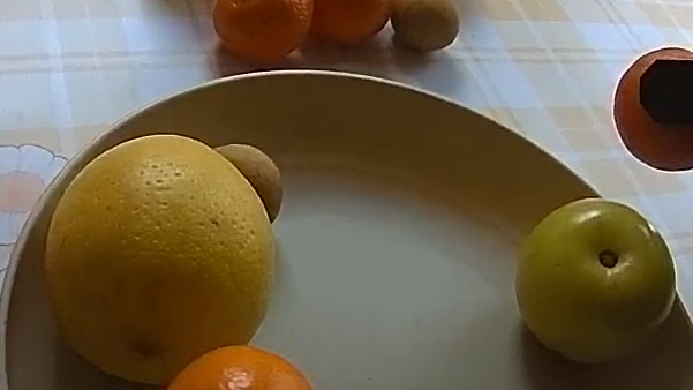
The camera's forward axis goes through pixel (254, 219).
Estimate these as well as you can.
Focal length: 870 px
Estimate the camera-relative 3D coordinates of the green apple. Units: mm. Axes: x right, y up, z forward.
(97, -17, 217)
Assuming the axes x right, y up, z forward, what is the location of the big yellow grapefruit in mm relative to the camera?
(-15, -8, 178)
